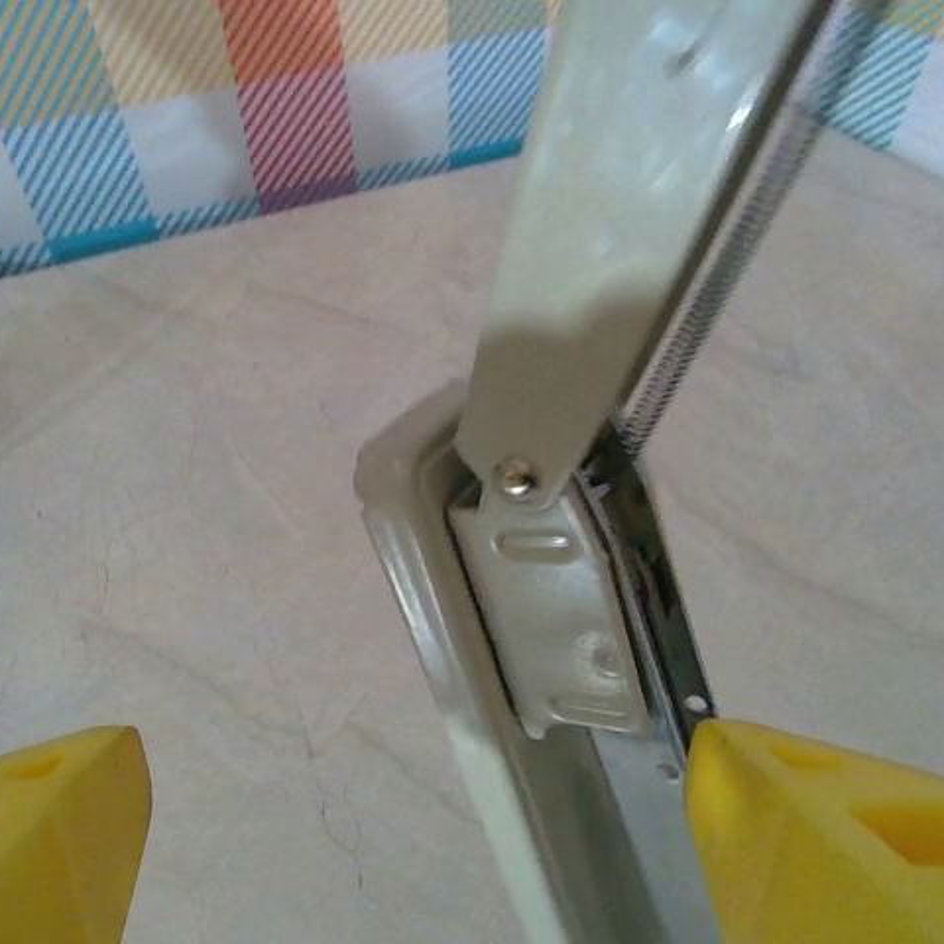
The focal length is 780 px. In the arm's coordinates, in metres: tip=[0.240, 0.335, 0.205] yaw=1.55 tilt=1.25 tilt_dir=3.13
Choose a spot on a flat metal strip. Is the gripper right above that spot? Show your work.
Flat metal strip: pixel (646, 177)
Spot straight below the gripper: below the picture
Error right in the picture ≈ 0.022 m
Error up in the picture ≈ 0.025 m
Picture right, in the arm's axes = (cos(yaw), sin(yaw)) = (cos(1.55), sin(1.55)) = (0.021, 1.000)
Picture up, in the arm's axes = (-sin(yaw), cos(yaw)) = (-1.000, 0.021)
Move = error right · picture right + error up · picture up = 0.022 · (0.021, 1.000) + 0.025 · (-1.000, 0.021) = (-0.025, 0.023) m
New position = tip + move = (0.240, 0.335) + (-0.025, 0.023) = (0.215, 0.358) m
Distance to move = √((-0.025)² + 0.023²) = 0.034 m
Lined up (within 0.02 m)? 0.034 ≥ 0.02, so no
